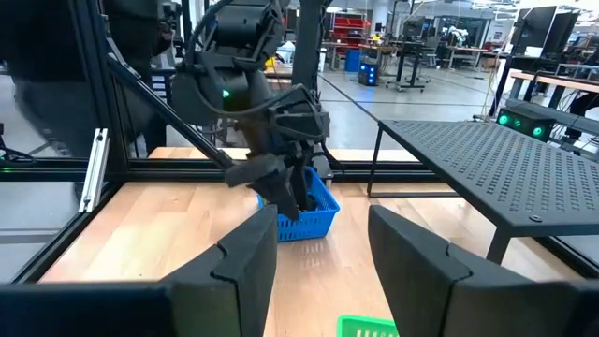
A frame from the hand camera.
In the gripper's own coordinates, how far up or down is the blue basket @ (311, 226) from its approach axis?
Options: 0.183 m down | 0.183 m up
0.183 m down
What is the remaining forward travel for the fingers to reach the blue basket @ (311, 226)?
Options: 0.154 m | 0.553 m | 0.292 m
0.292 m
